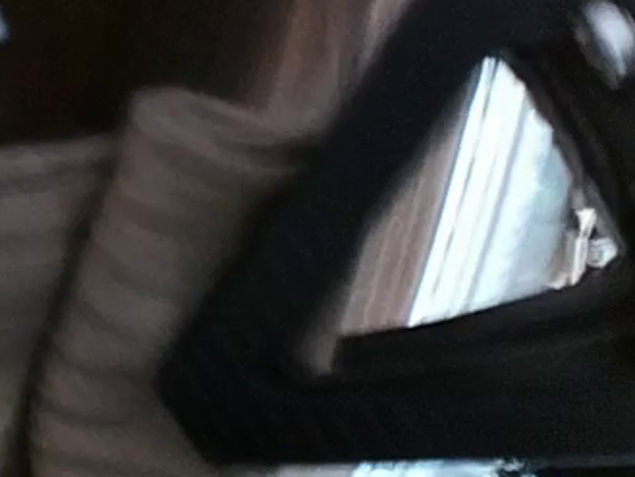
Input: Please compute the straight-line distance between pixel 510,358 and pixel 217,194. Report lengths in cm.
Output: 3.7
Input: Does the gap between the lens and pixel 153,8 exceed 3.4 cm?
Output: yes
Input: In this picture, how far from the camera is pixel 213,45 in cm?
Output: 8.7
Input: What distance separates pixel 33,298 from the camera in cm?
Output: 7.4
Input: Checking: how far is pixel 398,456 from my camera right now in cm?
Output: 6.9
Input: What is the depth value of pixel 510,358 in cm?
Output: 6.9
